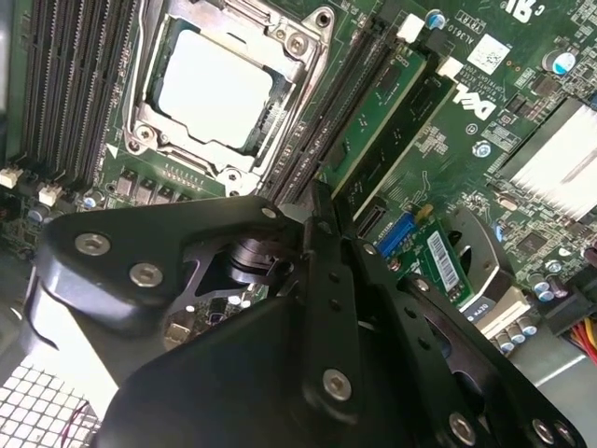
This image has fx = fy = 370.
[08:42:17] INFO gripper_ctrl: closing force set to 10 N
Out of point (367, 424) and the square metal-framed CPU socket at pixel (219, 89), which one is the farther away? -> the square metal-framed CPU socket at pixel (219, 89)
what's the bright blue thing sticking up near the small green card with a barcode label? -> it looks like a blue plastic connector on the circuit board.
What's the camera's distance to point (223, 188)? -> roughly 7.7 in
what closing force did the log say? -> 10 N
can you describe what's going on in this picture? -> a black robotic gripper is reaching over a green computer motherboard. there's a metal-framed processor area near the top, with long memory slots on both sides of it. some colored wires and a white grid show at the edges.
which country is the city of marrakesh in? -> marrakesh is in morocco.
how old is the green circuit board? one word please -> unknown
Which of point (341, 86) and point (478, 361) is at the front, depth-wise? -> point (478, 361)
